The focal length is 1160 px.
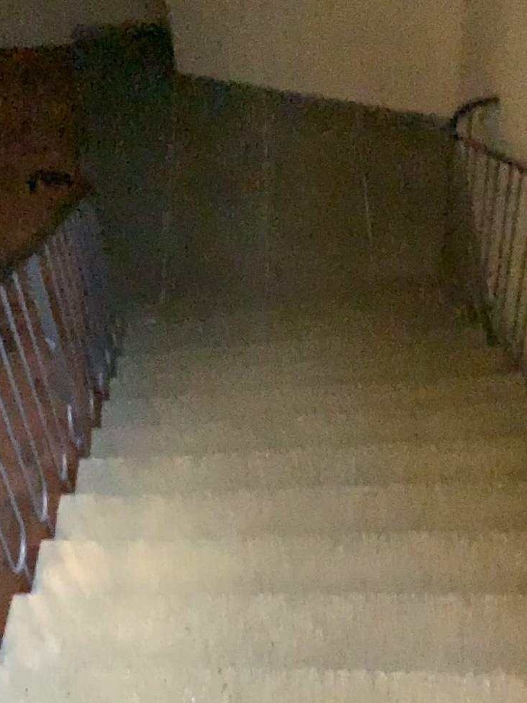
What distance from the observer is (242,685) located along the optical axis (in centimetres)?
246

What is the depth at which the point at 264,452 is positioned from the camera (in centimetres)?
380

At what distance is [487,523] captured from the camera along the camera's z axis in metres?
3.14

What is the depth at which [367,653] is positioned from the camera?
255 centimetres

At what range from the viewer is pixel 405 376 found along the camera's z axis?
14.5 feet

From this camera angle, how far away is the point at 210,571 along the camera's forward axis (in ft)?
9.85

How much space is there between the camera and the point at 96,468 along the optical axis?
3772 mm

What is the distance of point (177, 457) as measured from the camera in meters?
3.81

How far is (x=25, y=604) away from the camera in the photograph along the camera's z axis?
2853 mm
